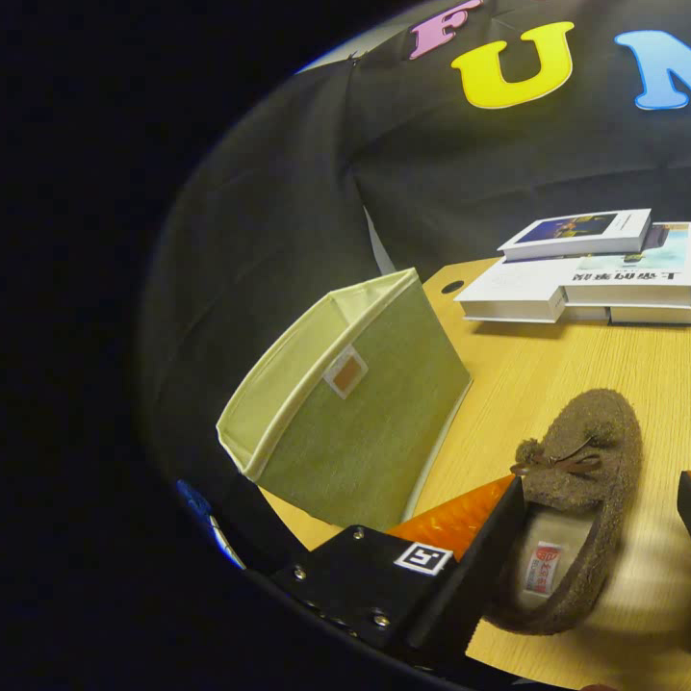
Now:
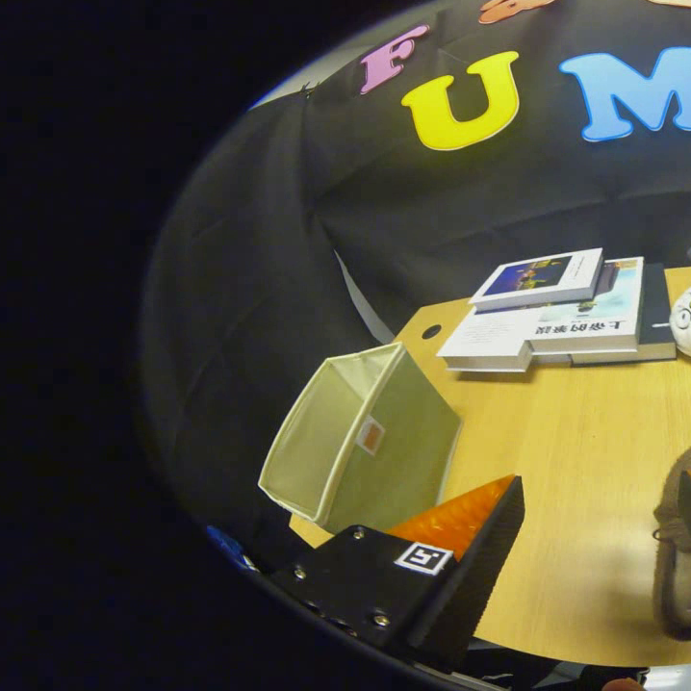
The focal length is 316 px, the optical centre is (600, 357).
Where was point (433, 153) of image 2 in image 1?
[478, 111]
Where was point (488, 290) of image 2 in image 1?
[521, 238]
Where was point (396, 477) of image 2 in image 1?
[372, 431]
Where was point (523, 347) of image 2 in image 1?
[555, 294]
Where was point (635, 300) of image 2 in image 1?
[690, 256]
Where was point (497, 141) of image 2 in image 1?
[546, 103]
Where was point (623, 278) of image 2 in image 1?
[674, 238]
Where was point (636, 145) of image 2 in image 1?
[690, 118]
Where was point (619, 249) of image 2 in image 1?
[667, 216]
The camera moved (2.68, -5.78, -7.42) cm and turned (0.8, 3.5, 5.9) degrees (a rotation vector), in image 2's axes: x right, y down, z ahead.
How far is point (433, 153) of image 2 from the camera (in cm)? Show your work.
Same point in image 1: (478, 111)
Lens distortion: too large to triangulate
Depth: about 54.8 cm
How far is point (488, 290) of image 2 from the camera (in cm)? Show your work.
Same point in image 1: (521, 238)
Lens distortion: too large to triangulate
Depth: about 55.7 cm
